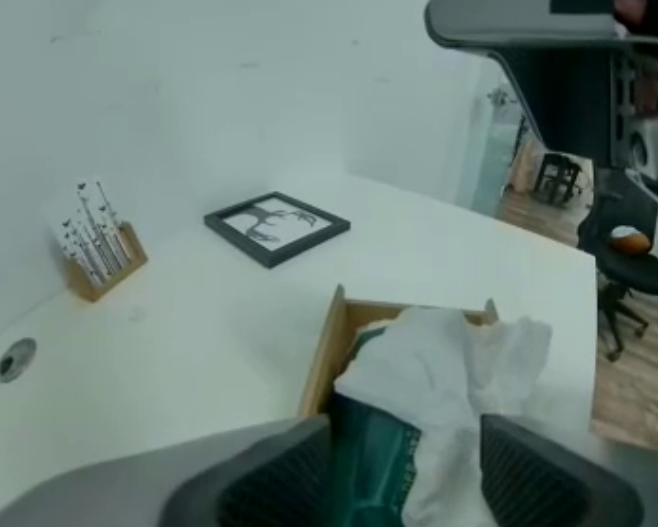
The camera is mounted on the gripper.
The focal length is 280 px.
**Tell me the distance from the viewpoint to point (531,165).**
~286.3 cm

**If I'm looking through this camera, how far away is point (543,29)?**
~7.3 cm

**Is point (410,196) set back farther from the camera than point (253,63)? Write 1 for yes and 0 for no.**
1

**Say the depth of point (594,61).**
~9.2 cm

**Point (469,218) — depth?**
~47.7 cm

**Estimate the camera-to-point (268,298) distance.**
~32.9 cm

